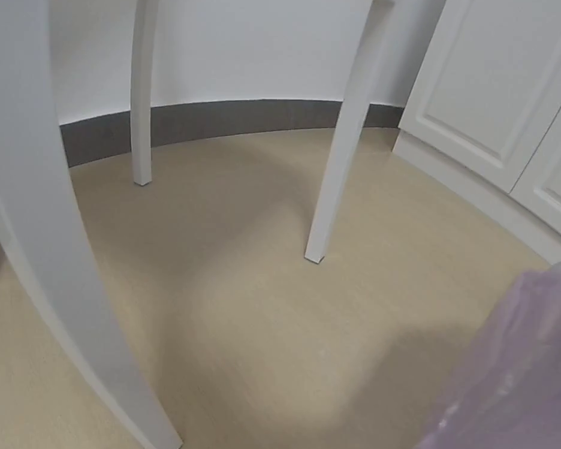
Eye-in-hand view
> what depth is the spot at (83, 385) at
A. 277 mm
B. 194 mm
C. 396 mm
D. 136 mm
A
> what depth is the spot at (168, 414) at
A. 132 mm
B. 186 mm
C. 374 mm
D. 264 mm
D
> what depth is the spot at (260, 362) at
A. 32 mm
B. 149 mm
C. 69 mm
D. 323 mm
D
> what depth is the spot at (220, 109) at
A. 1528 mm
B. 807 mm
B
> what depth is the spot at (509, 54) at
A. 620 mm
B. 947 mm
A
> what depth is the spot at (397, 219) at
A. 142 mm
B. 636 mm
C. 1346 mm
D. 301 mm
B
